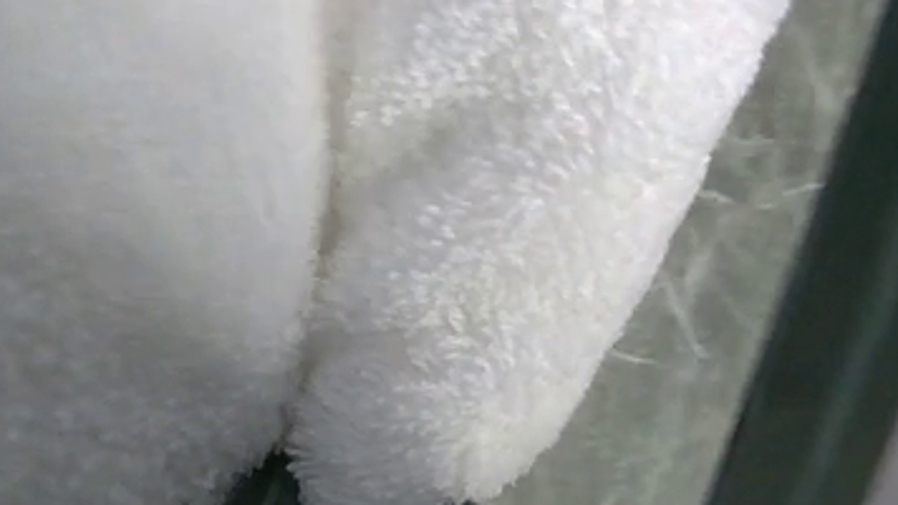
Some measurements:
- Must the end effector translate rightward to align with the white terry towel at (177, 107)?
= no
